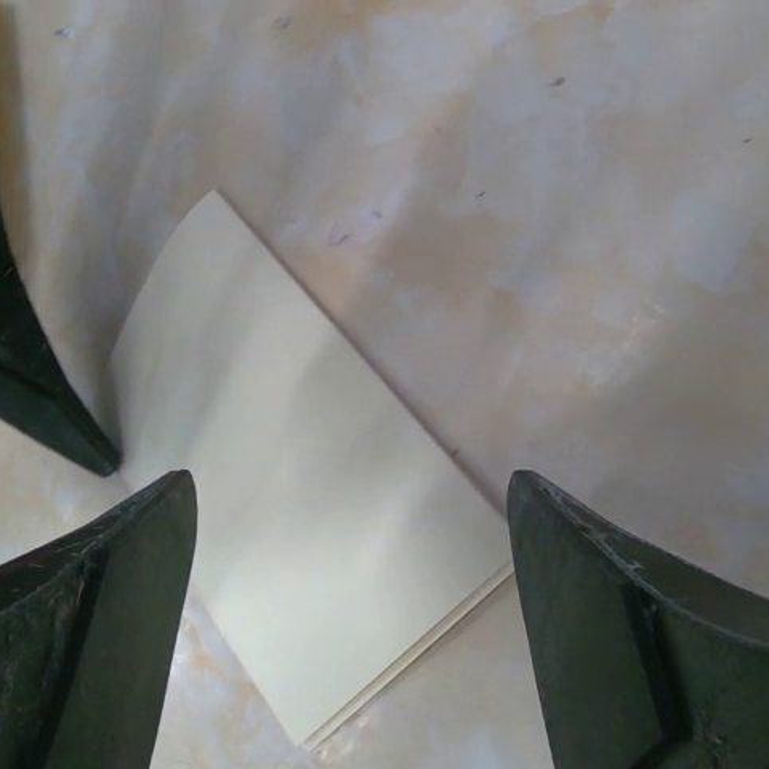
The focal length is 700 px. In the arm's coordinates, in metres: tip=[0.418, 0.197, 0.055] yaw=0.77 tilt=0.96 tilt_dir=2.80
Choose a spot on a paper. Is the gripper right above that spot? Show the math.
Paper: pixel (353, 551)
Going straight down, the gripper lands at: (433, 462)
Gap right in the image ≈ -0.026 m
Gap up in the image ≈ -0.028 m
Image right, in the arm's axes = (cos(yaw), sin(yaw)) = (cos(0.77), sin(0.77)) = (0.718, 0.696)
Image up, in the arm's axes = (-sin(yaw), cos(yaw)) = (-0.696, 0.718)
Move = gap right * image right + gap up * image up = -0.026 * (0.718, 0.696) + (-0.028) * (-0.696, 0.718) = (0.001, -0.038) m
Target = tip + move = (0.418, 0.197) + (0.001, -0.038) = (0.419, 0.159) m
Length of the move = sqrt(0.001^2 + (-0.038)^2) = 0.038 m
Lined up (within 0.02 m)? 0.038 >= 0.02, so no
